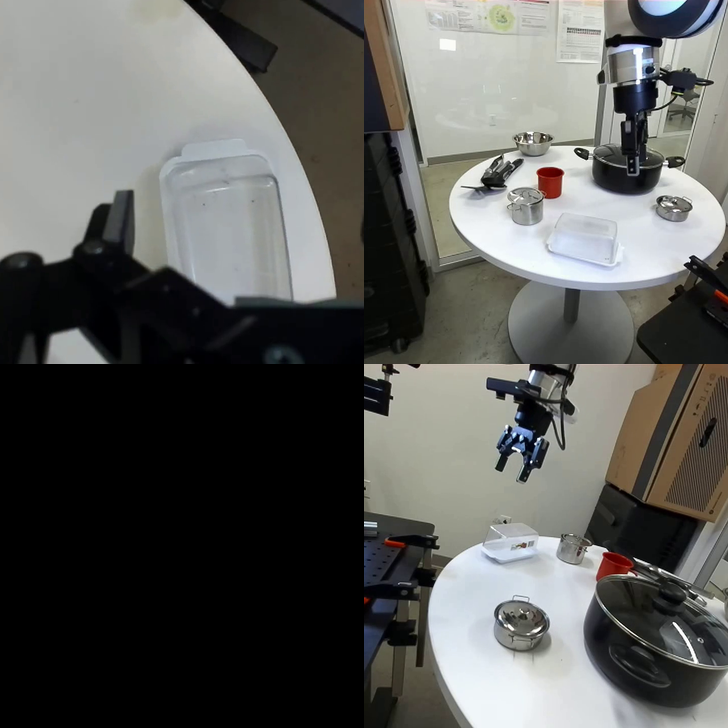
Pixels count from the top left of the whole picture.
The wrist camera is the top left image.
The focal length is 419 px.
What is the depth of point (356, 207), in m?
1.239
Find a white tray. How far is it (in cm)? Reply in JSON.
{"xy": [228, 227], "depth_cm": 39.3}
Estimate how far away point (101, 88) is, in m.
0.377
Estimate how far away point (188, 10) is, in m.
0.370
